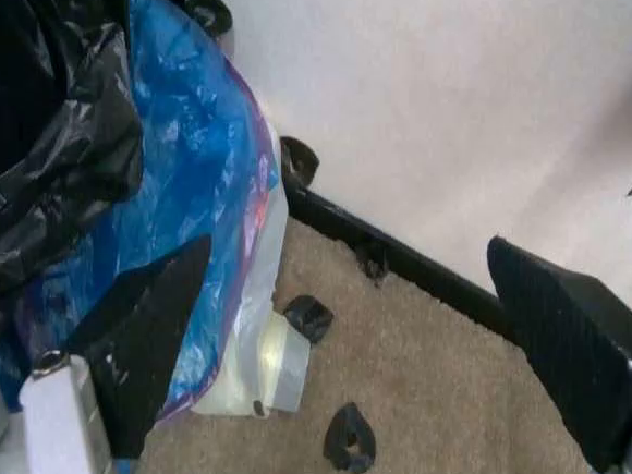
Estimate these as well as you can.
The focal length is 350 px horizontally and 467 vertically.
1. Camera-to-blue plastic bag located at (207, 211) range?
33.1cm
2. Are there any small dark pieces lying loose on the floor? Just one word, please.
Yes
3. In this picture, how far from the camera is point (177, 472)?
36.7cm
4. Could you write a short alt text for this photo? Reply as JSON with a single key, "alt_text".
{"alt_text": "Plastic bags on a carpeted floor beside a pale wall, with small dark scraps scattered around and gripper fingers at the edges."}
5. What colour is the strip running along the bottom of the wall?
Black
